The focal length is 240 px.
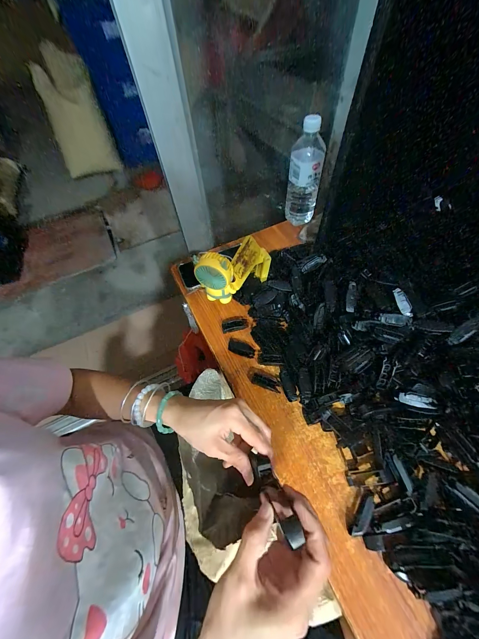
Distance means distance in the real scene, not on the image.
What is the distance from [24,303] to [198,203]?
46.31 inches

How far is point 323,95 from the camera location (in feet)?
1.385

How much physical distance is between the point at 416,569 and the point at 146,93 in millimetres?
829

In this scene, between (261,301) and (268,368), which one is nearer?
(268,368)

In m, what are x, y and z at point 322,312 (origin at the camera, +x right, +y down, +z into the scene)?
(0.133, -0.011, 0.391)

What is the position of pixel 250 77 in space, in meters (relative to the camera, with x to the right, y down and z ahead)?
(0.014, -0.323, 0.323)

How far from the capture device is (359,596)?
0.262 metres

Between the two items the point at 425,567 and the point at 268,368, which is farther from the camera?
the point at 268,368

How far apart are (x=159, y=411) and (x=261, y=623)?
19.3 centimetres

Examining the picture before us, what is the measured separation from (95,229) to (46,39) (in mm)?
1073

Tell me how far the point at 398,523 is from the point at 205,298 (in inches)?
17.38

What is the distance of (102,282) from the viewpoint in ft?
4.819

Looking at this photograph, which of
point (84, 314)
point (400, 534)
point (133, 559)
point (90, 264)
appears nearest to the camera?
point (133, 559)

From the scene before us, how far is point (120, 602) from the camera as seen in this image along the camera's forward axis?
0.202m

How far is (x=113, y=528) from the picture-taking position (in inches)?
9.68

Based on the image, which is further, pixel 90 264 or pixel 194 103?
pixel 90 264

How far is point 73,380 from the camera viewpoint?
333 mm

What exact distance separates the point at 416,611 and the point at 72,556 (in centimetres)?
34.3

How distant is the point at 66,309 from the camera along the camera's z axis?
136.3cm

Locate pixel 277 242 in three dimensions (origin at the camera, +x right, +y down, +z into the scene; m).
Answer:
(0.095, -0.192, 0.601)

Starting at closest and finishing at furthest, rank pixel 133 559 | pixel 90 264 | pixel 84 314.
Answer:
pixel 133 559 < pixel 84 314 < pixel 90 264

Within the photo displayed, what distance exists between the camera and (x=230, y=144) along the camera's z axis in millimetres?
569

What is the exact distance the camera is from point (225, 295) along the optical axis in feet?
1.556
